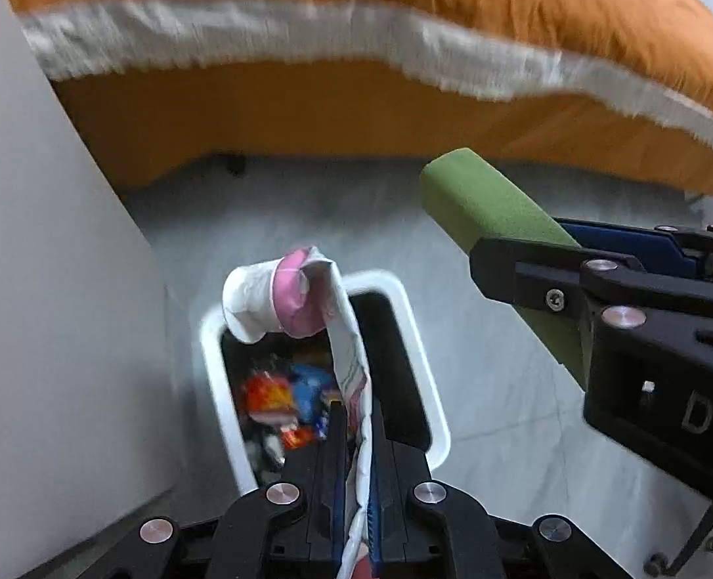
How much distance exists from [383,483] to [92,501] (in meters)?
0.282

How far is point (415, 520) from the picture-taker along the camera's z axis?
0.076 meters

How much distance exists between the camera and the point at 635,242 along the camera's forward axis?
0.100 meters

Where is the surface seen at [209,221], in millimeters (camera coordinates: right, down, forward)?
(-273, -129, 711)

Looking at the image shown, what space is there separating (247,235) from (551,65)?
22.52 inches

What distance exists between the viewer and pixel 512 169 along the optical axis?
0.868 m

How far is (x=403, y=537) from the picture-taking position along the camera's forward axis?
7.1 cm

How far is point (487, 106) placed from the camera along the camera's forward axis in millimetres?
548

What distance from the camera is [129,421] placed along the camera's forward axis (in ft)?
1.169

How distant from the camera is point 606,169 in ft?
2.449

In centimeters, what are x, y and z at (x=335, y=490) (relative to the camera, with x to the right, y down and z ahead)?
(-0.5, 4.6, 8.5)

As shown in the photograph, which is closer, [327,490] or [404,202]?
[327,490]

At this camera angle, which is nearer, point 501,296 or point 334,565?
point 334,565

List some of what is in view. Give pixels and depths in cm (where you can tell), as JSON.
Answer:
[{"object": "limp pink-and-white wrapper", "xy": [296, 307]}, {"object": "white bin", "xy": [429, 398], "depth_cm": 38.3}]

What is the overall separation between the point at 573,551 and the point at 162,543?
0.083m

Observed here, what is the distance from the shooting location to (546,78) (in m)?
0.440

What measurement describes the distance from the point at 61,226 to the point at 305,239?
19.72 inches

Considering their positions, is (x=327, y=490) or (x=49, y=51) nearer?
(x=327, y=490)
